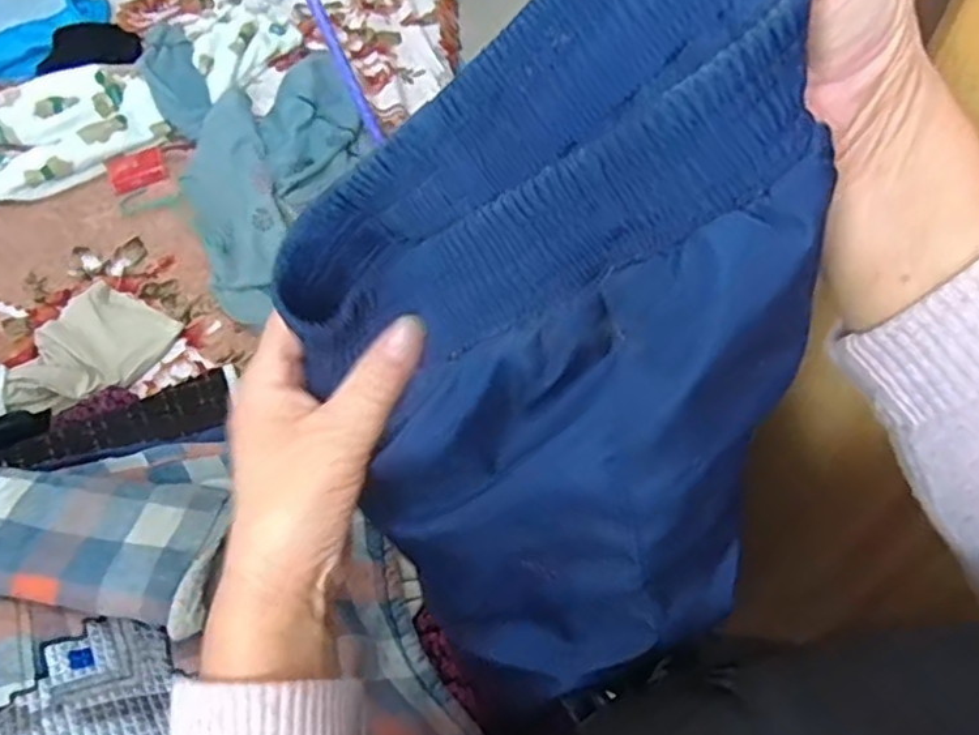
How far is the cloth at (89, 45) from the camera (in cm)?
132.0
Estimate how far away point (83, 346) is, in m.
0.996
